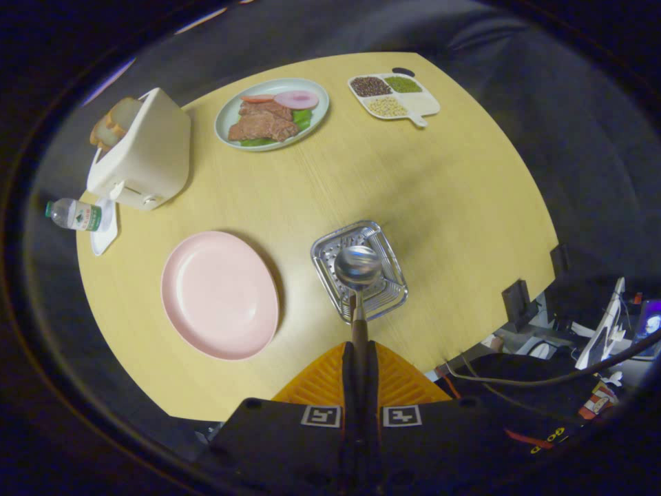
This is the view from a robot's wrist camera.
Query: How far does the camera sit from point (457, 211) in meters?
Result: around 0.328m
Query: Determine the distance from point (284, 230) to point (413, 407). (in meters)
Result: around 0.302m
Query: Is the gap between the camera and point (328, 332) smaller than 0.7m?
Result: yes
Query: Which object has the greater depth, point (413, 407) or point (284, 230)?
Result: point (284, 230)
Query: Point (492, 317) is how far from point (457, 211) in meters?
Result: around 0.228m
